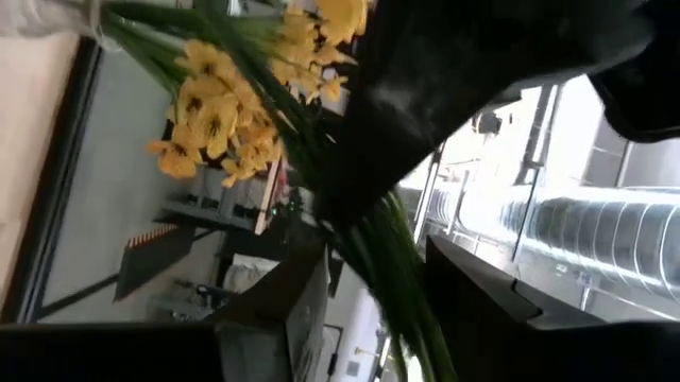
Input: I'm trying to tell which is farther from the camera, the spot at pixel <90, 106> or the spot at pixel <465, 352>. Format: JSON
Output: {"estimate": "spot at pixel <90, 106>"}
Input: Need depth of the spot at pixel <159, 254> from the camera. Give it in m. No need to be exact. Format: JSON
Output: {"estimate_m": 2.60}
Input: camera to the spot at pixel <18, 93> distance pls
Give it in m. No need to be exact. Format: JSON
Output: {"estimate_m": 0.33}
